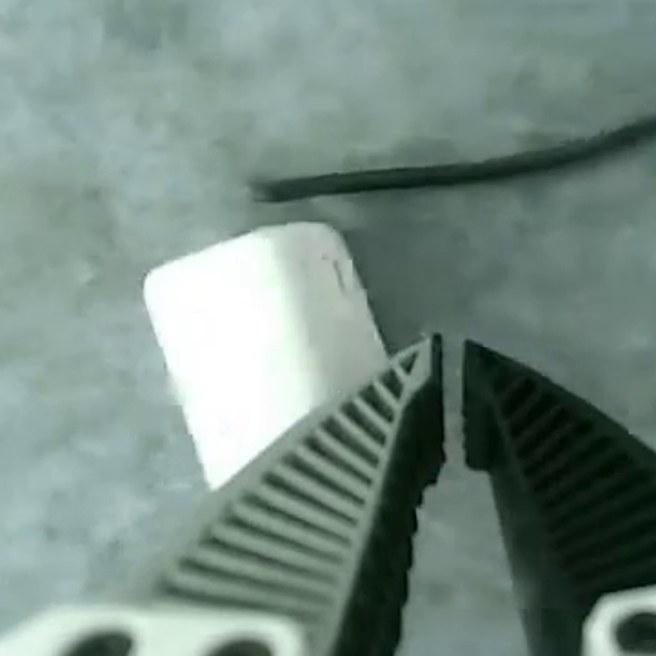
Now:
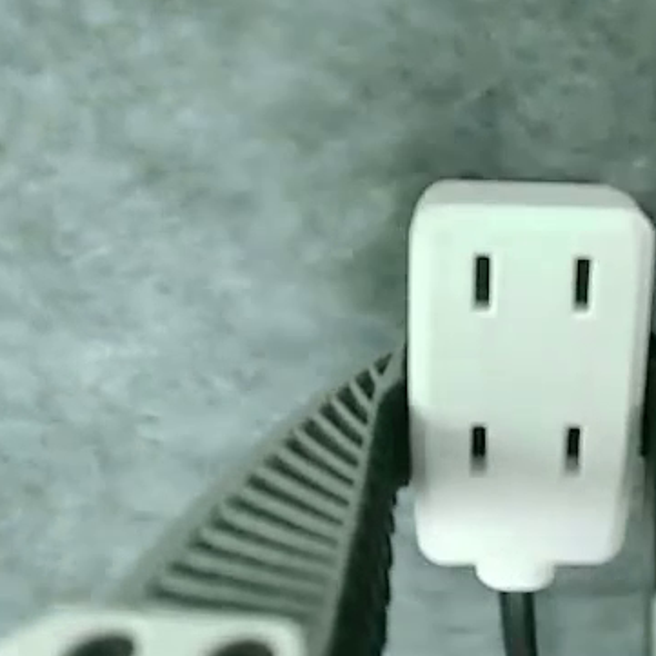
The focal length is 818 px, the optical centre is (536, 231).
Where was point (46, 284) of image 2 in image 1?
out of view
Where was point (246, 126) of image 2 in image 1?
out of view
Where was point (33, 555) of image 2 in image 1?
out of view
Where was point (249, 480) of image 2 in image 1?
on the gripper
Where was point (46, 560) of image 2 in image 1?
out of view
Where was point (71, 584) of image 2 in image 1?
out of view
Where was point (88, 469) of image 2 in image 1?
out of view
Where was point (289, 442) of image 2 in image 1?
on the gripper
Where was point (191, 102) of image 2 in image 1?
out of view
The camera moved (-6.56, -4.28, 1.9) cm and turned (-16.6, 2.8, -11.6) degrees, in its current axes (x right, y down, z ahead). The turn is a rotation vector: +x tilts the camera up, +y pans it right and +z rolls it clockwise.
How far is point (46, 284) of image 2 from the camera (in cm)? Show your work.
Match in image 1: out of view, so can't triangulate
Depth ~ 11.5 cm
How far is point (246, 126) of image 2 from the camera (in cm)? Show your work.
Match in image 1: out of view, so can't triangulate
Depth ~ 10.9 cm
